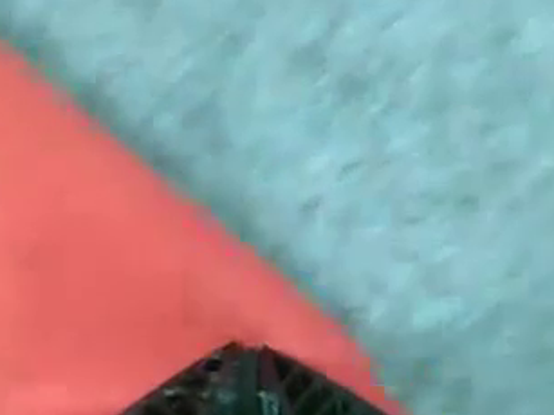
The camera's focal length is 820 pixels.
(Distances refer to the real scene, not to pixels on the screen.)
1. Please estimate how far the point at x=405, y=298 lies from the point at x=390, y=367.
1.2 cm.
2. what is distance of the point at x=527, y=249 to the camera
13.6 cm.
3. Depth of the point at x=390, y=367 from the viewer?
13.4 cm.
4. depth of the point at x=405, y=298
13.3 cm.
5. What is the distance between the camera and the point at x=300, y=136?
12.6 cm.
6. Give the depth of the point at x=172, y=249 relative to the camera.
11.9 cm.
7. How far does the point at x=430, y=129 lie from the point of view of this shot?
13.0 cm.
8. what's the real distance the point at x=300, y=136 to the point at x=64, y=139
3.5 cm.
